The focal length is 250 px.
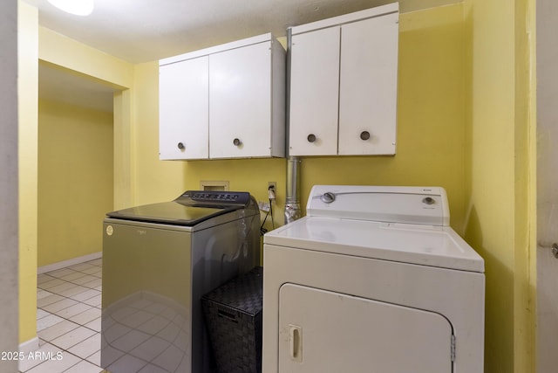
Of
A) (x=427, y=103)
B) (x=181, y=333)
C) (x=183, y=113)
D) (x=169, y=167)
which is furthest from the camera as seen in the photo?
(x=169, y=167)

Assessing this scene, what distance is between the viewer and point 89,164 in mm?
3773

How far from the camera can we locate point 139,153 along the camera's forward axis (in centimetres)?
248

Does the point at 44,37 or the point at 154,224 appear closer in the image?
the point at 154,224

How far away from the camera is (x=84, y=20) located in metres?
1.78

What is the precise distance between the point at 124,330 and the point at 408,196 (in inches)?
69.5

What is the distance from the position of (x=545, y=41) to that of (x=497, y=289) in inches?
36.0

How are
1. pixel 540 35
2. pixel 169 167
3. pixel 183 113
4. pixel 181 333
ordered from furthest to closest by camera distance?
pixel 169 167
pixel 183 113
pixel 181 333
pixel 540 35

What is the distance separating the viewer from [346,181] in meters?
1.73

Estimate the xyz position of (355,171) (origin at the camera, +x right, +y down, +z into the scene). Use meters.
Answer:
(0.51, -0.10, 1.71)

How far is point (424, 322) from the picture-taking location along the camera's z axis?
82 cm

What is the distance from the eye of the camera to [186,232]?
1.29 meters

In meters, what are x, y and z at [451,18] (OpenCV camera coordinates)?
(1.03, -1.00, 1.52)

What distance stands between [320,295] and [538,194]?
78 cm

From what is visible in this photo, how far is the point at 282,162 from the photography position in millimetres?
1904

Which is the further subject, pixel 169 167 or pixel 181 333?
pixel 169 167

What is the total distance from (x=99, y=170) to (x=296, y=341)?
13.7ft

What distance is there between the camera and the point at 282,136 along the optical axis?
1724 mm

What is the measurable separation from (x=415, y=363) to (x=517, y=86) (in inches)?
38.8

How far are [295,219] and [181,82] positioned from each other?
1.28 metres

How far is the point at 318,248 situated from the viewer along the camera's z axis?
3.13ft

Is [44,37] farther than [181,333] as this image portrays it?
Yes

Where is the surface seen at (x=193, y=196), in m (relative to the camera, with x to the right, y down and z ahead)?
(-0.69, 0.08, 2.06)
